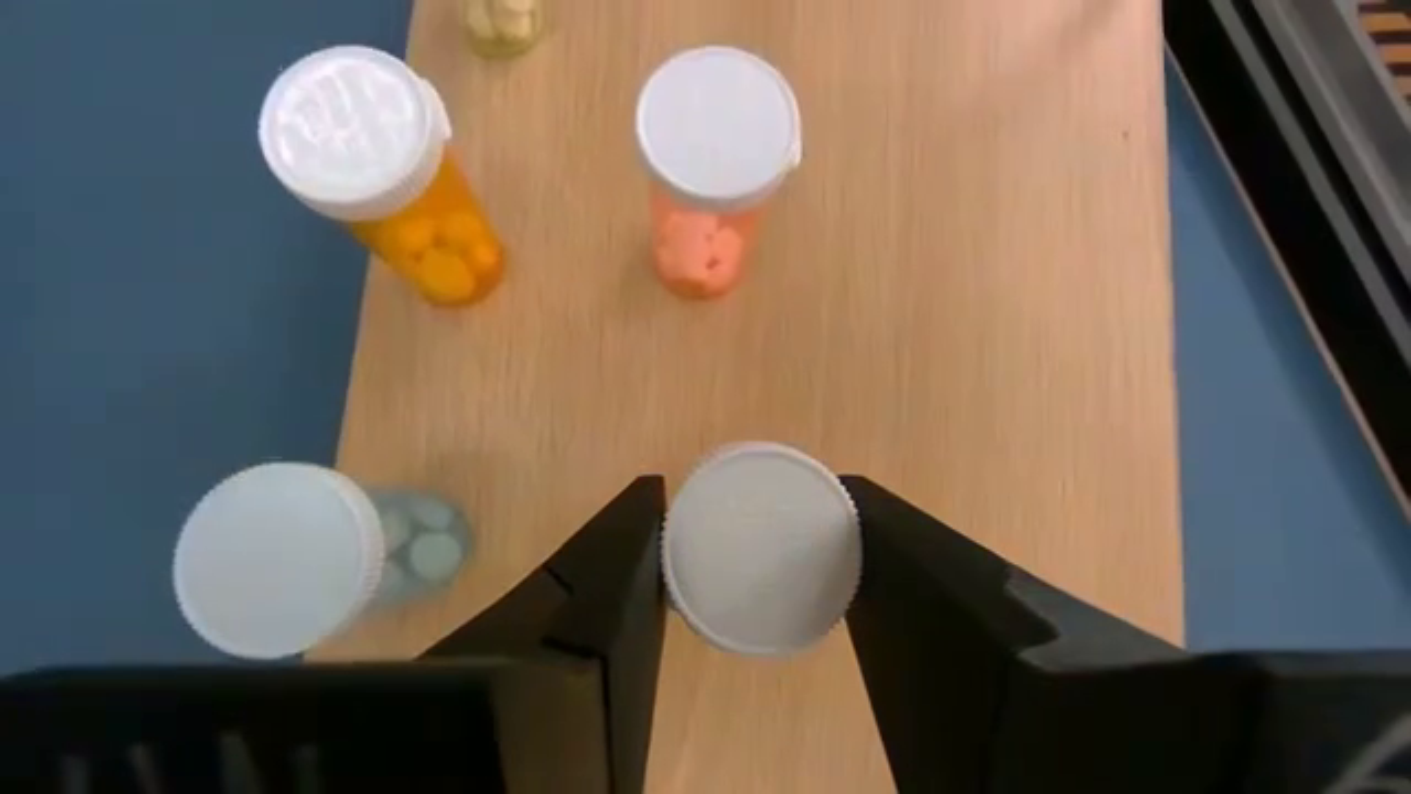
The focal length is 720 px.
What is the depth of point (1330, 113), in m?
0.23
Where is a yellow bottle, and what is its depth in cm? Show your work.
Location: (356, 124)
Endpoints: (350, 228), (445, 106)
Size in the image = √((445 − 350)² + (228 − 106)²) = 155 px
True size ≈ 2.5 cm
Distance = focal length × true size / size in the image = 720 × 2.5 / 155 = 11.6 cm
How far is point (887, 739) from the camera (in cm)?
8.9
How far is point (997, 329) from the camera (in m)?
0.18
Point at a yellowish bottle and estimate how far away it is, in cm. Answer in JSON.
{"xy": [516, 31], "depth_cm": 16.9}
